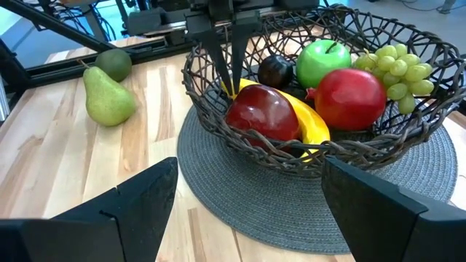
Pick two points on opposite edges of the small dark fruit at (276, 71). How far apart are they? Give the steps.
Physical span ≈ 5.4 cm
Edge pixels: (259, 66), (293, 76)
Apparent span = √((293 - 259)² + (76 - 66)²) = 35 px
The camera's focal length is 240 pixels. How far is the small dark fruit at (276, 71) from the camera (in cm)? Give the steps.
Depth = focal length × physical span / apparent span = 240 × 5.4 / 35 = 37.0 cm
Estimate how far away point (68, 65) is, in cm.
56.5
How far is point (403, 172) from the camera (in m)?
0.275
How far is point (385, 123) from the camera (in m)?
0.304
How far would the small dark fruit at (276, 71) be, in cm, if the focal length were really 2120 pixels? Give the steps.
Depth = focal length × physical span / apparent span = 2120 × 5.4 / 35 = 327.1 cm
